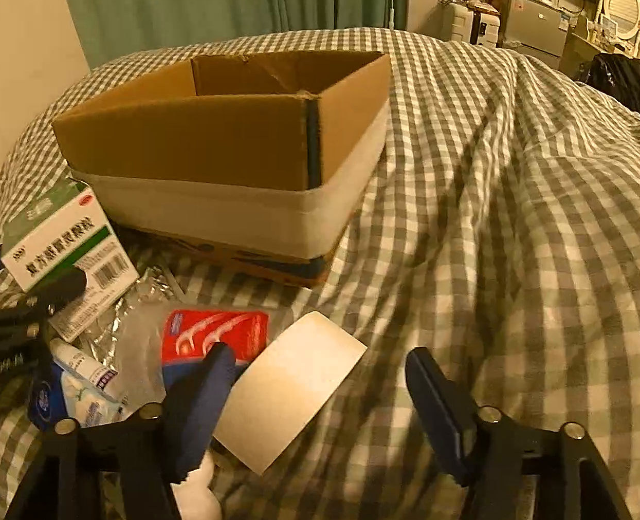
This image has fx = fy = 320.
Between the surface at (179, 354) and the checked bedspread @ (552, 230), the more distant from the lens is the checked bedspread @ (552, 230).
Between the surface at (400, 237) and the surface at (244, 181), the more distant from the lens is the surface at (400, 237).
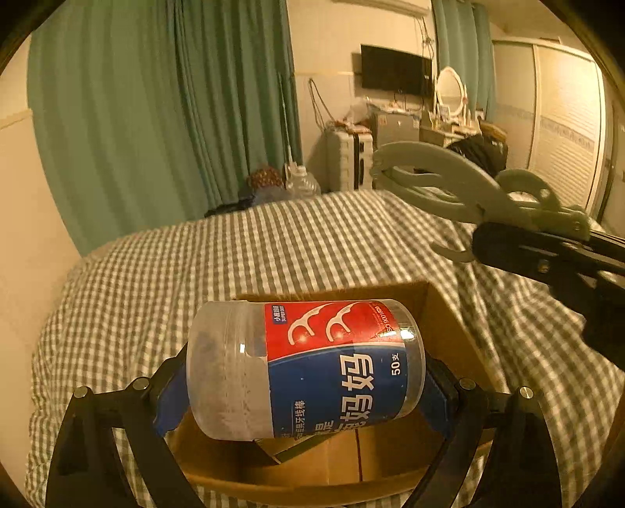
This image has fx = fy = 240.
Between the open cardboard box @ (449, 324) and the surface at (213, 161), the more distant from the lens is the surface at (213, 161).
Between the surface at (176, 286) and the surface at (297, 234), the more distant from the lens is the surface at (297, 234).
